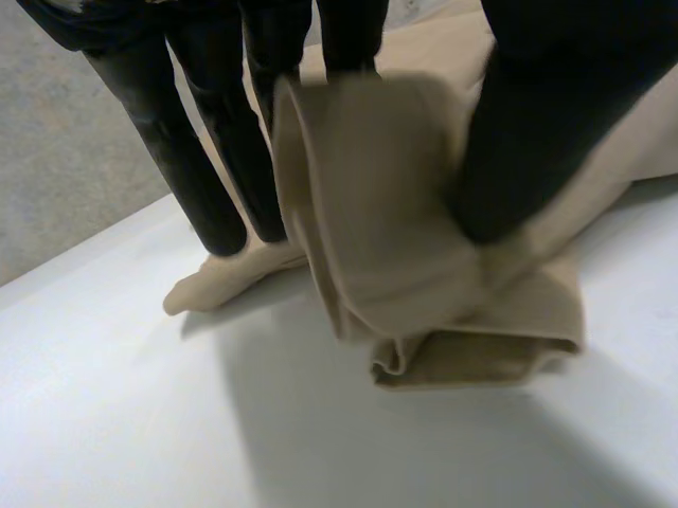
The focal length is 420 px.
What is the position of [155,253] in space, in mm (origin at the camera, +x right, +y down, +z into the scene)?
(-214, -5, 481)

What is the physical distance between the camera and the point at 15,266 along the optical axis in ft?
1.82

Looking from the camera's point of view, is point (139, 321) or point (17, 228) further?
point (17, 228)

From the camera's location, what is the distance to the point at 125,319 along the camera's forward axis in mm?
405

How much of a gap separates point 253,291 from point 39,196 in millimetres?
377

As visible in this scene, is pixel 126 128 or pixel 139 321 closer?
pixel 139 321

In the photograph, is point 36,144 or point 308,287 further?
point 36,144

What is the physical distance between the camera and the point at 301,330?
1.046 ft

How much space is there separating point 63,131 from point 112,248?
0.16 meters

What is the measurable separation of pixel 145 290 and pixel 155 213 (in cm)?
17.1

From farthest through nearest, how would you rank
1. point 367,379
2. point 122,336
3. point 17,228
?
point 17,228 > point 122,336 > point 367,379

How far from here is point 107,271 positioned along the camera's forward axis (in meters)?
0.49

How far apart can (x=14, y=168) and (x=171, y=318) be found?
33.6 centimetres

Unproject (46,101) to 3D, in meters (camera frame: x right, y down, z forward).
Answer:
(-0.365, -0.194, 0.511)

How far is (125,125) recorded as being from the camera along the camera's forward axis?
55.1 centimetres

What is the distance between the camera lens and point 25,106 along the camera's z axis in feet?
1.66

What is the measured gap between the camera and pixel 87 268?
509mm

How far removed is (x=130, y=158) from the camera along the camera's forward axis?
1.855 feet

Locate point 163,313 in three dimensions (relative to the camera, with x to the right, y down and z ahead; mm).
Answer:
(-166, 53, 391)

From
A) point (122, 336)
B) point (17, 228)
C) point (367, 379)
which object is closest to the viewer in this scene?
point (367, 379)

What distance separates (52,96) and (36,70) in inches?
1.23

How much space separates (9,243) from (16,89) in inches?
7.75

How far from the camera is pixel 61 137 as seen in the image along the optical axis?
1.735 feet
